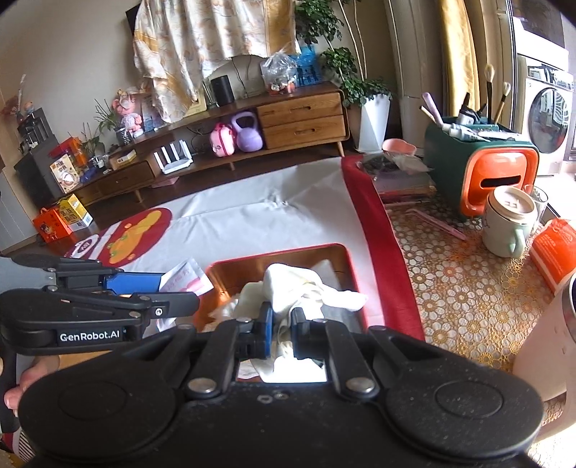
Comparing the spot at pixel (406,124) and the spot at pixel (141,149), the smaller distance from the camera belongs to the spot at pixel (406,124).
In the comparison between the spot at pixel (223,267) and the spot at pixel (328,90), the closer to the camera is the spot at pixel (223,267).
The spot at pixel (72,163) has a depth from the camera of 1.80m.
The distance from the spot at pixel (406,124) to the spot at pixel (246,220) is 1.49m.
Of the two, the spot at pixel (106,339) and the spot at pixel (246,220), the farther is the spot at pixel (246,220).
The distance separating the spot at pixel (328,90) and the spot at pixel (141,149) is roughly 1.38m.
